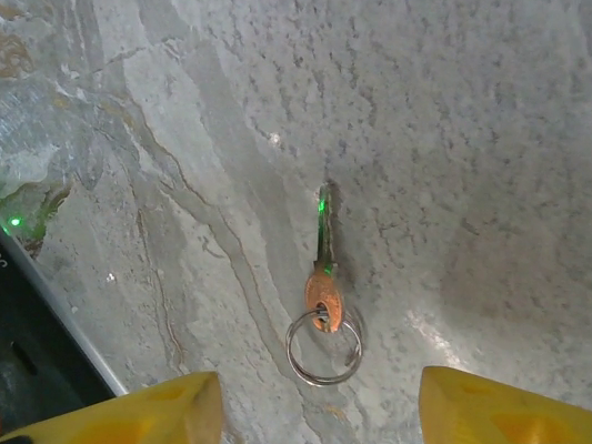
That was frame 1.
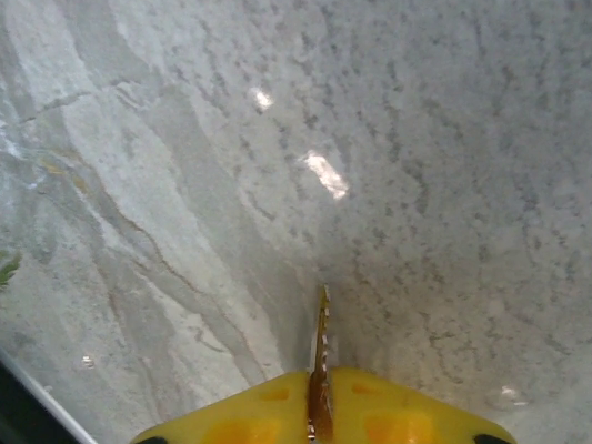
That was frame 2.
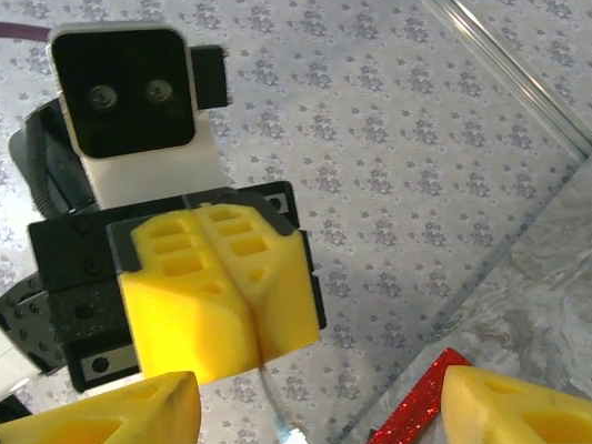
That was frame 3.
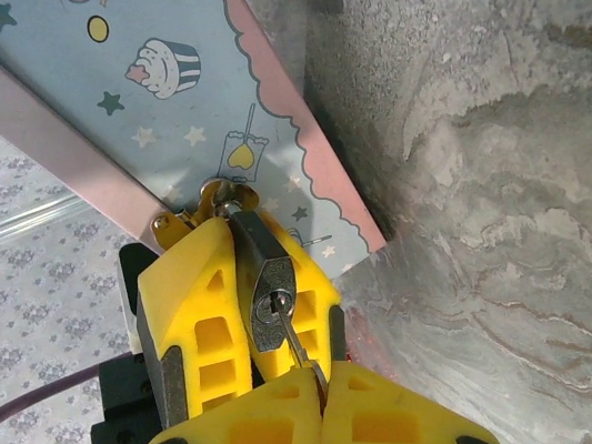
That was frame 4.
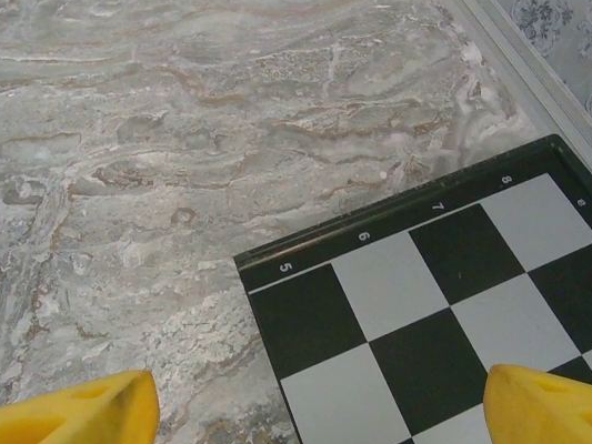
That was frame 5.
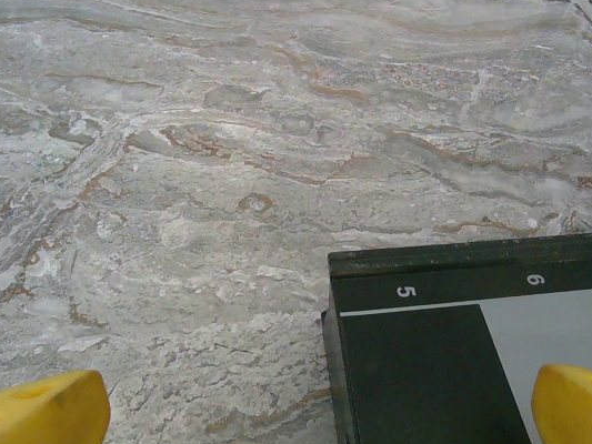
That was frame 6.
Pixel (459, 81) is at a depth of 25 centimetres.
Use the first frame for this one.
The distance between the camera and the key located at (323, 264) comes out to 12 centimetres.
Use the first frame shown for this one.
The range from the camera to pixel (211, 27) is 12 centimetres.
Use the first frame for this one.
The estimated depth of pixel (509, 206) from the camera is 10 centimetres.
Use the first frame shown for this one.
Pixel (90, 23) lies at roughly 13 centimetres from the camera.
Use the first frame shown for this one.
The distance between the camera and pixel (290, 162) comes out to 12 centimetres.
